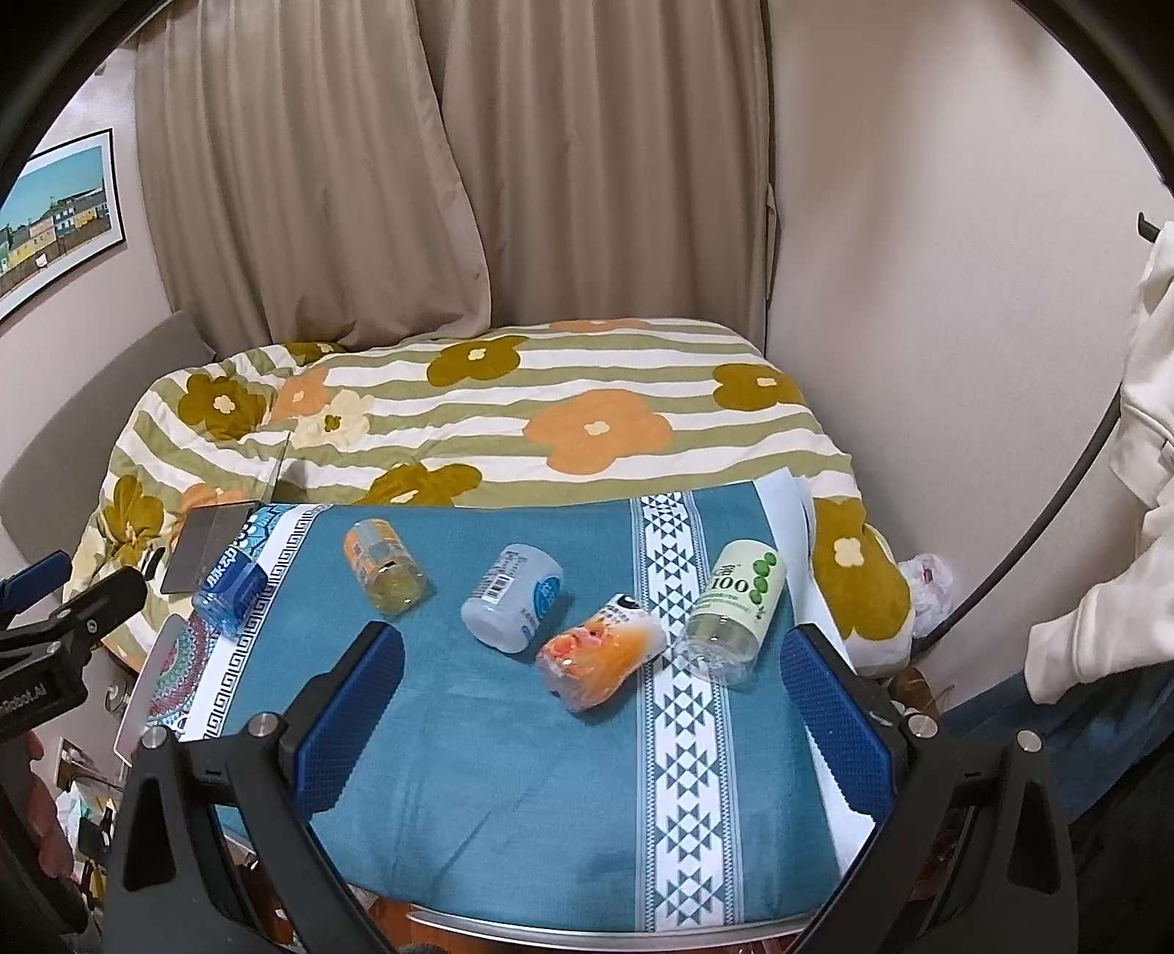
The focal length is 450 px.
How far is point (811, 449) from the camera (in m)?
0.73
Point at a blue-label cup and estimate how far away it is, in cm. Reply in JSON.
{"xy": [230, 588], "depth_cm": 34.9}
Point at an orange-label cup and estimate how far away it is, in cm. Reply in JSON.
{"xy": [382, 558], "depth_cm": 36.4}
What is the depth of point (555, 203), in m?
1.17
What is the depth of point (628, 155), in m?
1.06
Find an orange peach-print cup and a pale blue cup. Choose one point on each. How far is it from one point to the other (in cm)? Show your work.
Orange peach-print cup: at (599, 652), depth ≈ 29.6 cm
Pale blue cup: at (514, 606), depth ≈ 32.9 cm
Difference across the image ≈ 6.7 cm
Depth difference = 32.9 − 29.6 = 3.3 cm
Straight-line distance = √(difference across the image² + depth difference²) = √(6.7² + 3.3²) = 7.5 cm
